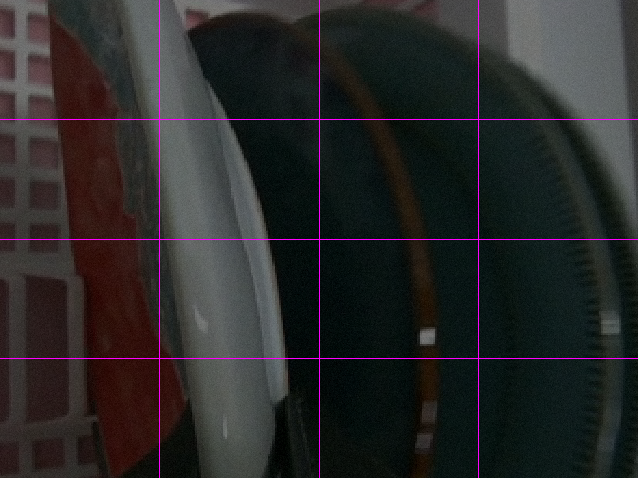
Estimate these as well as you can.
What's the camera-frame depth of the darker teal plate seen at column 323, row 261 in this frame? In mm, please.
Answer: 159 millimeters
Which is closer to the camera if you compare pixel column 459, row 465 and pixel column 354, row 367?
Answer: pixel column 354, row 367
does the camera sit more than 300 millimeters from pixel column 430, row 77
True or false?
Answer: false
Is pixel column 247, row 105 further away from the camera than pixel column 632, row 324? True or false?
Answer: true
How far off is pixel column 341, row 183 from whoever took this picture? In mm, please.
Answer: 157 millimeters
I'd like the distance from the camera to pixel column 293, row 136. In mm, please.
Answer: 170 millimeters
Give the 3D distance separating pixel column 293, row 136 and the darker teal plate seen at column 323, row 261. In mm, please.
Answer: 34 millimeters
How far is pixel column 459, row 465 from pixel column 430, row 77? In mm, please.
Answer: 110 millimeters
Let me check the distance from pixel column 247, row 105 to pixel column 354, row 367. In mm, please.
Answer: 81 millimeters
